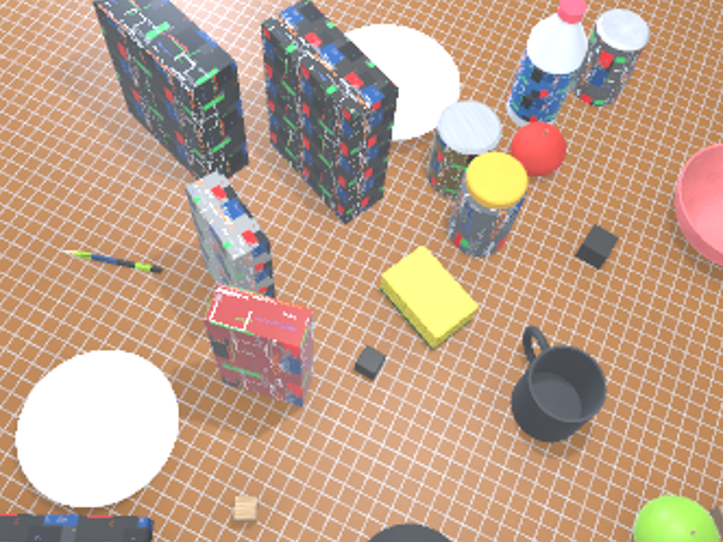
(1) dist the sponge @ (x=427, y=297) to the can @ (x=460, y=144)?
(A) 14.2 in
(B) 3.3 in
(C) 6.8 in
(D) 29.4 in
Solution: C
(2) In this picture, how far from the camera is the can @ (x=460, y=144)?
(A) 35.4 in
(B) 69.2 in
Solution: A
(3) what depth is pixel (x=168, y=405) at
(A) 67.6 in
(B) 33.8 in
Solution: B
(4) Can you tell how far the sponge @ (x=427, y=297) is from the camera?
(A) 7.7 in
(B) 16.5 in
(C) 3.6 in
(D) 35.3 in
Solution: D
